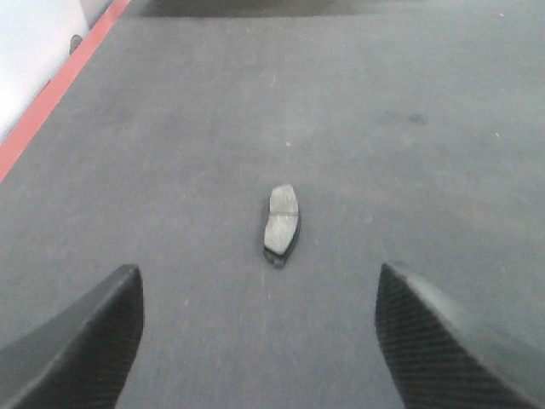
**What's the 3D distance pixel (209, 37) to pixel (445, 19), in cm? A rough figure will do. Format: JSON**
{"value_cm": 47}

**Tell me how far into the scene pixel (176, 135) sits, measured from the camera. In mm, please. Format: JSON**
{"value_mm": 596}

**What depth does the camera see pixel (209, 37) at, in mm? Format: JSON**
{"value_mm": 836}

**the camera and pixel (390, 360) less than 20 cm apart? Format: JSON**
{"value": true}

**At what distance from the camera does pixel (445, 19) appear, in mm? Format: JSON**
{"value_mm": 842}

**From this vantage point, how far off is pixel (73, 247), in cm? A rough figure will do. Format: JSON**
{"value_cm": 45}

